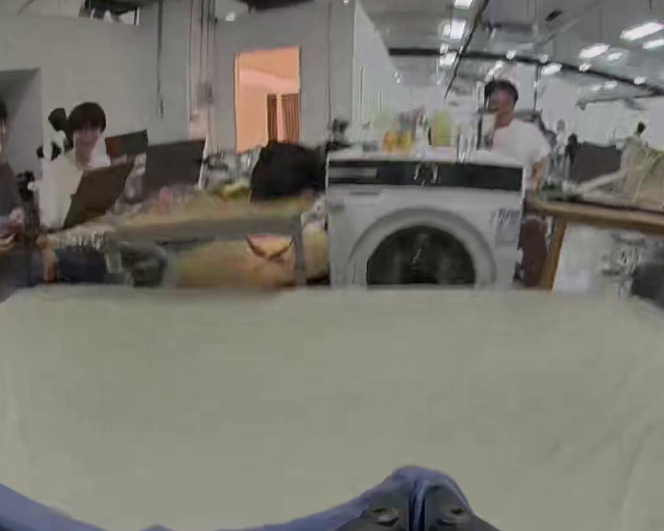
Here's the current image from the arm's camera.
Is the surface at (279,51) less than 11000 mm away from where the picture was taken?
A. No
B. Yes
B
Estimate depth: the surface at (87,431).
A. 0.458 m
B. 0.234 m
A
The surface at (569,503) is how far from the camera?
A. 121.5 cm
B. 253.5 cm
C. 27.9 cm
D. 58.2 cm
C
